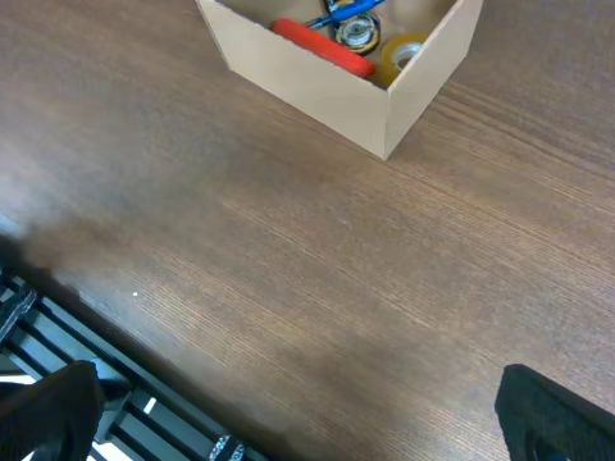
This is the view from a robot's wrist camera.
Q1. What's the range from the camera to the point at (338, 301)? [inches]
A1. 13.6

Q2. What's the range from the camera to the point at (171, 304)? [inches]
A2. 14.5

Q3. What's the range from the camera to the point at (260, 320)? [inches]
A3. 13.8

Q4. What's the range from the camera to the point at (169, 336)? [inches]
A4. 14.1

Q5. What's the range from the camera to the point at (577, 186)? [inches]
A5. 13.4

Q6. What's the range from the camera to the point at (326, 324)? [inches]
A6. 13.4

